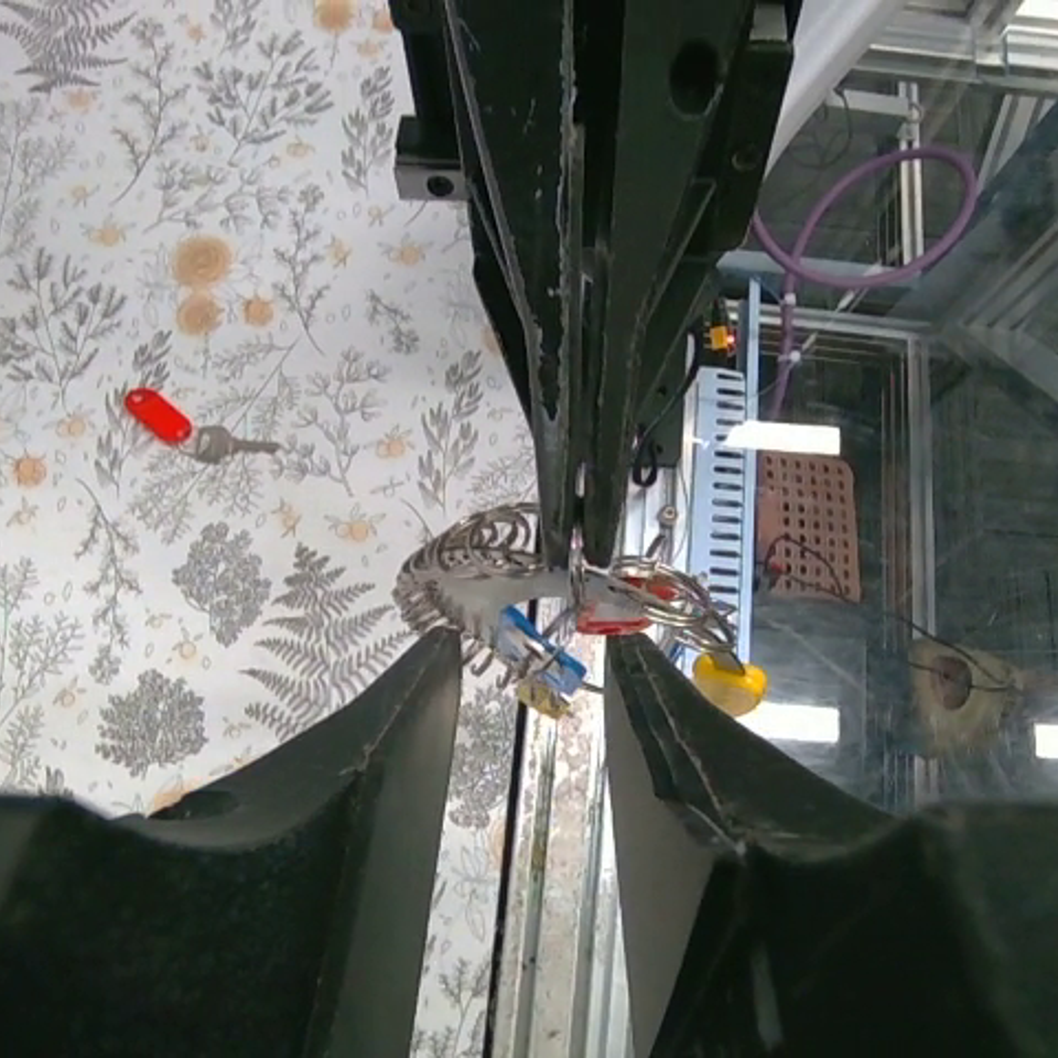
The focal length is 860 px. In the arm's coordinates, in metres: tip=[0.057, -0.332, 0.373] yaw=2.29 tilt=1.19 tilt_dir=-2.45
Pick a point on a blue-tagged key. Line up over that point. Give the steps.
Blue-tagged key: at (514, 640)
Where the gripper would land: (518, 675)
Offset right in the image ≈ -0.001 m
Offset up in the image ≈ 0.008 m
Image right, in the arm's axes = (cos(yaw), sin(yaw)) = (cos(2.29), sin(2.29)) = (-0.659, 0.752)
Image up, in the arm's axes = (-sin(yaw), cos(yaw)) = (-0.752, -0.659)
Move = offset right * image right + offset up * image up = -0.001 * (-0.659, 0.752) + 0.008 * (-0.752, -0.659) = (-0.005, -0.006) m
Target = tip + move = (0.057, -0.332) + (-0.005, -0.006) = (0.052, -0.338) m
Distance to move = sqrt((-0.005)^2 + (-0.006)^2) = 0.008 m
Lined up before the move (within 0.02 m)? 0.008 < 0.02, so yes
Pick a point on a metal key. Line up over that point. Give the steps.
Metal key: at (212, 446)
Where the gripper would land: (518, 675)
Offset right in the image ≈ -0.181 m
Offset up in the image ≈ 0.193 m
Image right, in the arm's axes = (cos(yaw), sin(yaw)) = (cos(2.29), sin(2.29)) = (-0.659, 0.752)
Image up, in the arm's axes = (-sin(yaw), cos(yaw)) = (-0.752, -0.659)
Move = offset right * image right + offset up * image up = -0.181 * (-0.659, 0.752) + 0.193 * (-0.752, -0.659) = (-0.026, -0.263) m
Target = tip + move = (0.057, -0.332) + (-0.026, -0.263) = (0.031, -0.595) m
Distance to move = sqrt((-0.026)^2 + (-0.263)^2) = 0.264 m
Lined up before the move (within 0.02 m)? 0.264 >= 0.02, so no
